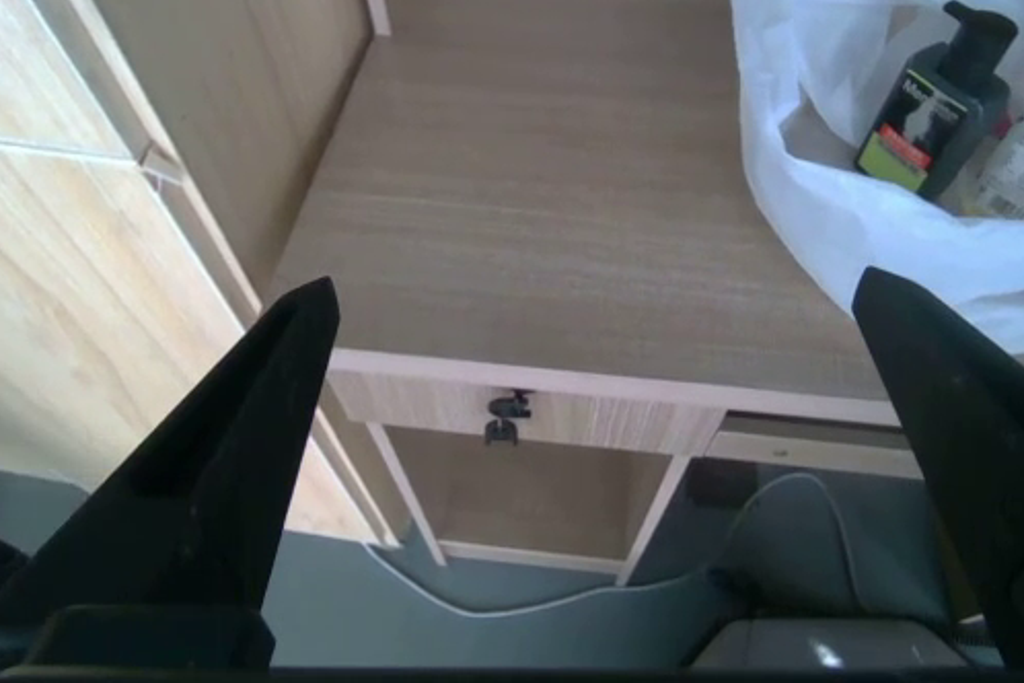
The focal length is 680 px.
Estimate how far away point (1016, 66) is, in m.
0.45
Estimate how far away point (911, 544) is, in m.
1.03
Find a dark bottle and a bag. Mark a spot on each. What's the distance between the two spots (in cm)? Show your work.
Dark bottle: pixel (944, 108), depth ≈ 41.9 cm
Bag: pixel (821, 3), depth ≈ 44.8 cm
Difference in the image plane ≈ 10.3 cm
Depth difference = 44.8 - 41.9 = 2.9 cm
Total distance = √(difference in the image plane² + depth difference²) = √(10.3² + 2.9²) = 10.7 cm
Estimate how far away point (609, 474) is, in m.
0.97
